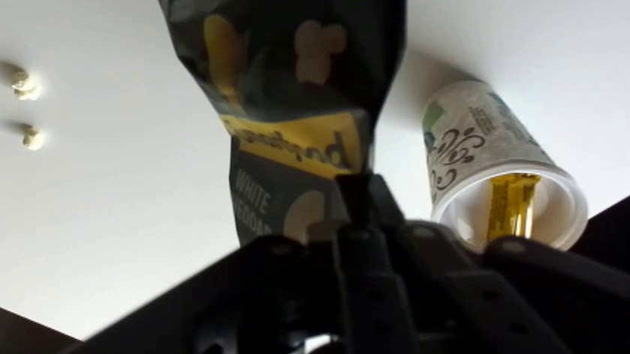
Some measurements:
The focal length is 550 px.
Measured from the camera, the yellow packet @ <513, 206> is 33.9 centimeters away.
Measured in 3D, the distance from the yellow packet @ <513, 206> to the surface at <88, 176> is 34.1 centimeters.
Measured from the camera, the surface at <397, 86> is 42.3 centimeters away.
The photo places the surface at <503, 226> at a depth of 34.3 centimeters.
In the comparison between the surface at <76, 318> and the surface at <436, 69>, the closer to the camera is the surface at <436, 69>.
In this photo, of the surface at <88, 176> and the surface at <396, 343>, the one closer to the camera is the surface at <396, 343>.
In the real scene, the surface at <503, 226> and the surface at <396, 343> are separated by 27.4 centimeters, point to point.
